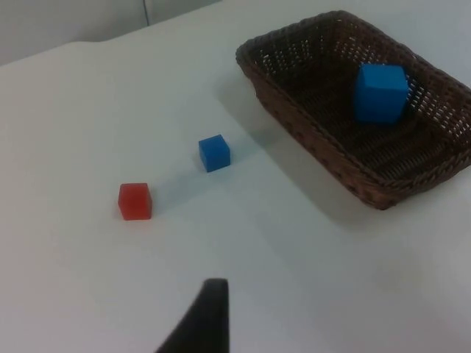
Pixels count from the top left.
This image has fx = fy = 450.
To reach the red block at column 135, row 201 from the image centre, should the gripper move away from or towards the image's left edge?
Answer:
towards
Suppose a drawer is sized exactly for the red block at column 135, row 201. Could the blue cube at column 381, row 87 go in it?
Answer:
no
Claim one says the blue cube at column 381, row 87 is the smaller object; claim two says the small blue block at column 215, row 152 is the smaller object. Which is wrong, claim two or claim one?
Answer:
claim one
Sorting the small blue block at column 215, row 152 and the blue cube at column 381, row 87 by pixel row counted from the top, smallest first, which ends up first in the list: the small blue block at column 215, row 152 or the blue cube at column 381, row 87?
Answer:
the blue cube
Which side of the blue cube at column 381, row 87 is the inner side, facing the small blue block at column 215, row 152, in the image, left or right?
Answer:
left
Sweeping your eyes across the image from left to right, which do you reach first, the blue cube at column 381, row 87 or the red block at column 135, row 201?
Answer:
the red block
